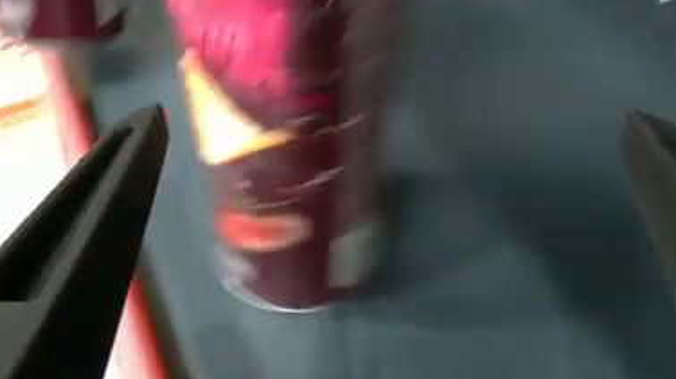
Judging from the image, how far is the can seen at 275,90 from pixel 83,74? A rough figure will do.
22 cm

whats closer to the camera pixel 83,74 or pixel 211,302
pixel 211,302

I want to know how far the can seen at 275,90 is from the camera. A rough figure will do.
16 cm

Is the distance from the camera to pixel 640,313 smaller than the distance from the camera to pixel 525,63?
yes

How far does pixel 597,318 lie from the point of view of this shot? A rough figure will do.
25 cm

